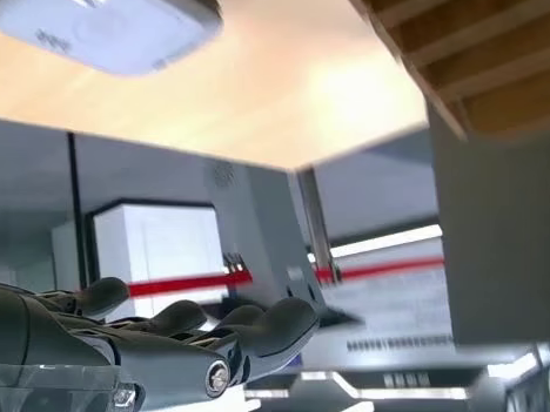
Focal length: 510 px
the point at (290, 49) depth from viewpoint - 41.3 centimeters
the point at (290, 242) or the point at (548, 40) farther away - The point at (290, 242)
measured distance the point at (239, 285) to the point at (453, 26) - 139.4 centimeters
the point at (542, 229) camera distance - 32.1 centimeters
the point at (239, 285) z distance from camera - 154.6 centimeters
